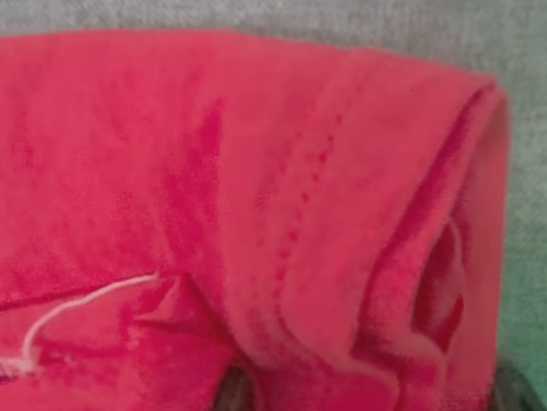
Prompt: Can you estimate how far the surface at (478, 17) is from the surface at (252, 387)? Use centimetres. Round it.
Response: 7 cm.

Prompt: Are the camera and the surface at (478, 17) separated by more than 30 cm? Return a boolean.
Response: False

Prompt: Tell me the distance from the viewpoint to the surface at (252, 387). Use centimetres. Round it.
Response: 11 cm.

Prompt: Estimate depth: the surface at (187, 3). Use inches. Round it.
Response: 5 in.

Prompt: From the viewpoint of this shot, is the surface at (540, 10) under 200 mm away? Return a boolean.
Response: True

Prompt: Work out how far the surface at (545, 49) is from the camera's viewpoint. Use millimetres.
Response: 100 mm.

